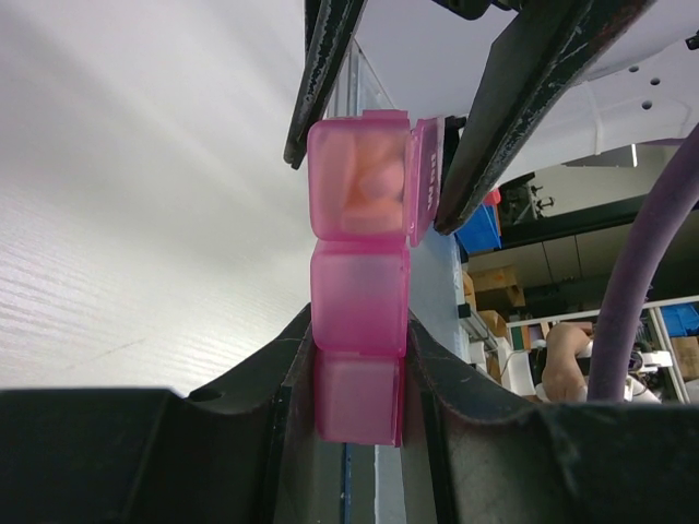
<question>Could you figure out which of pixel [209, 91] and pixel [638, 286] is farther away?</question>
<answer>Pixel [209, 91] sits farther back.</answer>
